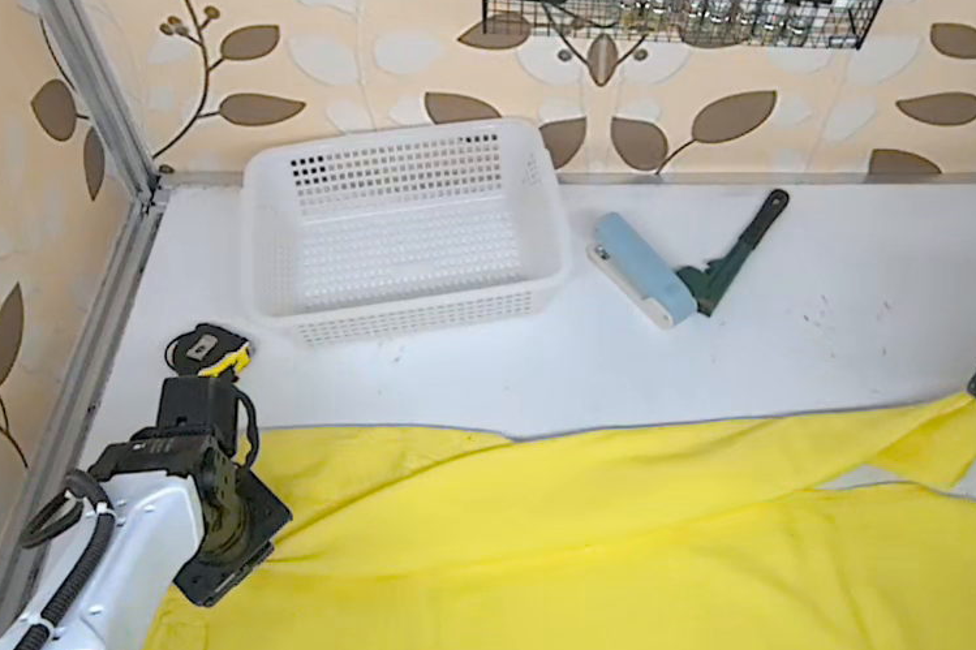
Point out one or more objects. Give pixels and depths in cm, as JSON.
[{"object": "white plastic basket", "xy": [365, 231], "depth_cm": 118.0}, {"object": "green pipe wrench", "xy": [710, 282], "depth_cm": 111.2}]
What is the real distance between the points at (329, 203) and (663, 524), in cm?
55.3
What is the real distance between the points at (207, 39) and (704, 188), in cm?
62.7
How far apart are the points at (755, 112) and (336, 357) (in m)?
0.586
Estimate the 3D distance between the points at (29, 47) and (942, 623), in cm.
110.6
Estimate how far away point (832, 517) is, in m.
0.924
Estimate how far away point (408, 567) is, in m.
0.921
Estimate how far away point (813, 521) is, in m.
0.931
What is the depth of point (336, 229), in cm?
117.8
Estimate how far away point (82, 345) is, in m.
1.132
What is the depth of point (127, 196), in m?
1.261
